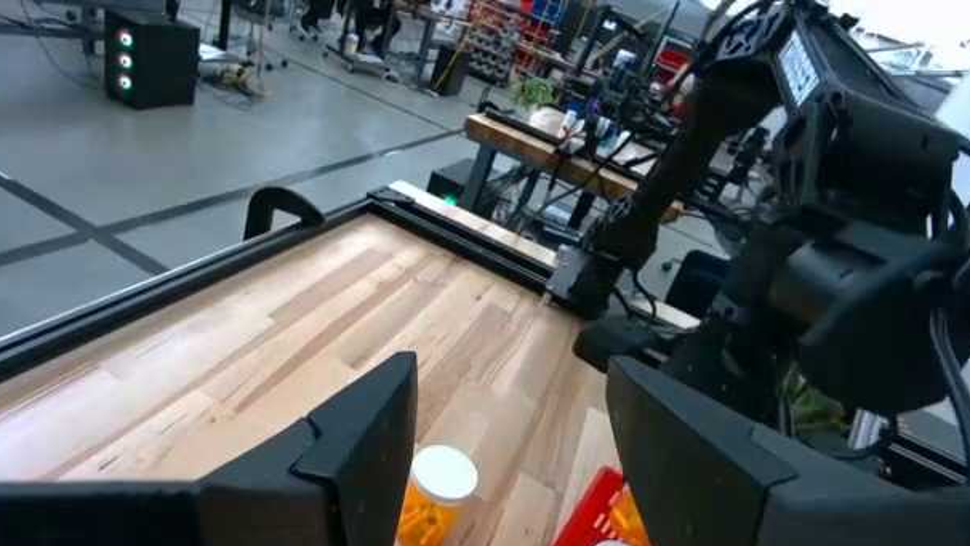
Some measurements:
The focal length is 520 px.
the red basket seen at (588, 530) lateral side:
Right.
end-effector offset to the orange pill bottle seen at (442, 477):
3.1 cm left, 17.8 cm down, 18.5 cm forward.
gripper-frame vertical shift to the red basket seen at (588, 530):
22.2 cm down.
